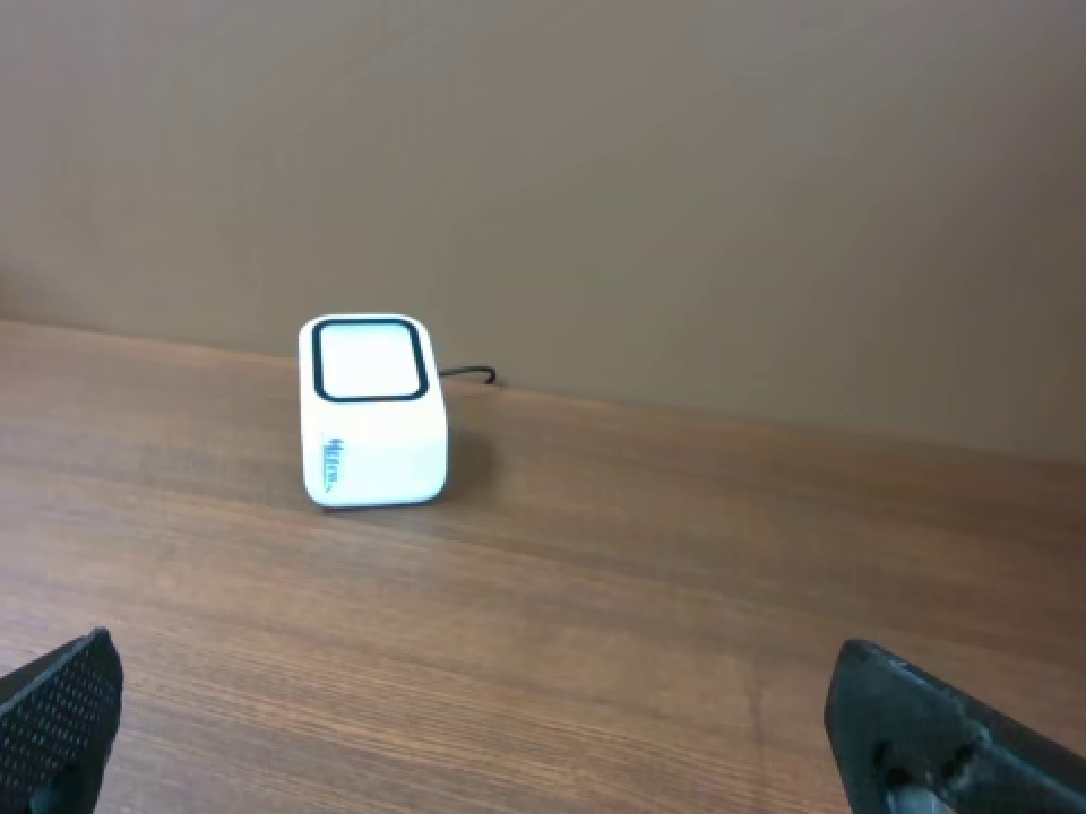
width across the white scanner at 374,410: 8.7 centimeters
